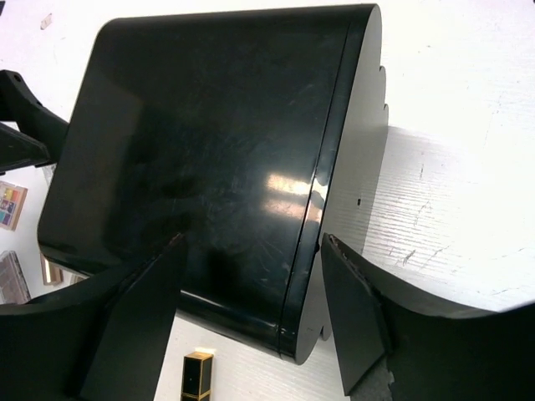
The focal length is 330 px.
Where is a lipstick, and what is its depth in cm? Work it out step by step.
Location: (196, 376)
Opposite edges: (182, 375), (212, 377)
Size in the image = √((212 − 182)² + (377 − 375)²) = 30 px
True size ≈ 3.1 cm
Depth = focal length × true size ÷ size in the image = 330 × 3.1 ÷ 30 = 34.1 cm
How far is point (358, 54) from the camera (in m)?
0.154
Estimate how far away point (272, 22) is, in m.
0.177
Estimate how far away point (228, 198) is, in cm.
16.5
